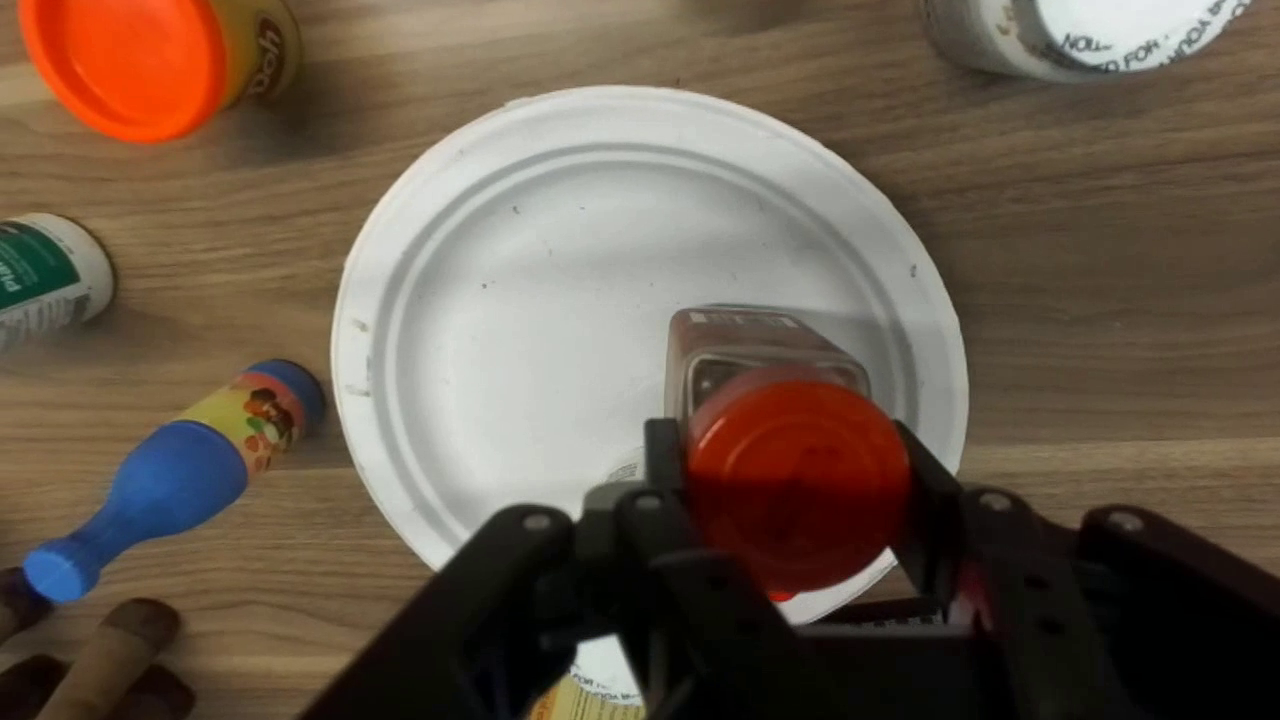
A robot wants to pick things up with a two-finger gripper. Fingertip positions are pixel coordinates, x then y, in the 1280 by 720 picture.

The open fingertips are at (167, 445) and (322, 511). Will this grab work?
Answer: No

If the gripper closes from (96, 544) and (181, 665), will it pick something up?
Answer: No

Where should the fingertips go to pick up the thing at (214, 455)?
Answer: [[58, 438], [221, 571]]

